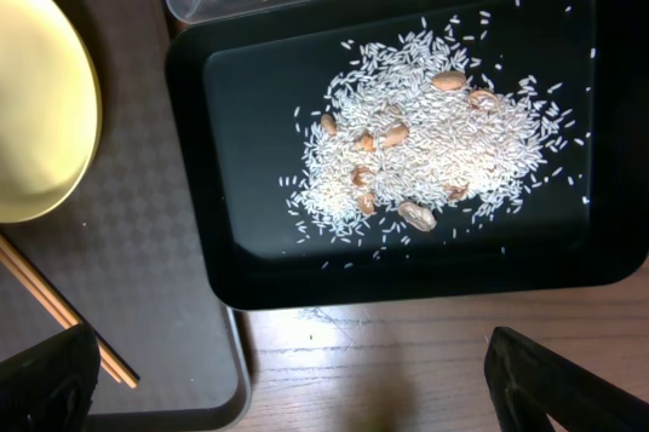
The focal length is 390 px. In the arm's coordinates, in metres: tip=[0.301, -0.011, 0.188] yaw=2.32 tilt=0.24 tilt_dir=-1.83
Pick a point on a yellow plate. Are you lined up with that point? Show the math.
Yellow plate: at (1, 90)
Going straight down, the gripper lands at: (322, 203)
Error right in the image ≈ -0.246 m
Error up in the image ≈ 0.080 m
Image right, in the arm's axes = (cos(yaw), sin(yaw)) = (cos(2.32), sin(2.32)) = (-0.681, 0.732)
Image up, in the arm's axes = (-sin(yaw), cos(yaw)) = (-0.732, -0.681)
Move = error right · image right + error up · image up = -0.246 · (-0.681, 0.732) + 0.080 · (-0.732, -0.681) = (0.109, -0.235) m
Target = tip + move = (0.301, -0.011) + (0.109, -0.235) = (0.410, -0.246) m
Distance to move = √(0.109² + (-0.235)²) = 0.259 m
Lined up (within 0.02 m)? 0.259 ≥ 0.02, so no
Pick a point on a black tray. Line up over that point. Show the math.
Black tray: at (254, 64)
Going straight down, the gripper lands at: (322, 203)
Error right in the image ≈ -0.049 m
Error up in the image ≈ 0.095 m
Image right, in the arm's axes = (cos(yaw), sin(yaw)) = (cos(2.32), sin(2.32)) = (-0.681, 0.732)
Image up, in the arm's axes = (-sin(yaw), cos(yaw)) = (-0.732, -0.681)
Move = error right · image right + error up · image up = -0.049 · (-0.681, 0.732) + 0.095 · (-0.732, -0.681) = (-0.036, -0.101) m
Target = tip + move = (0.301, -0.011) + (-0.036, -0.101) = (0.265, -0.112) m
Distance to move = √((-0.036)² + (-0.101)²) = 0.107 m
Lined up before moving (within 0.02 m)? 0.107 ≥ 0.02, so no
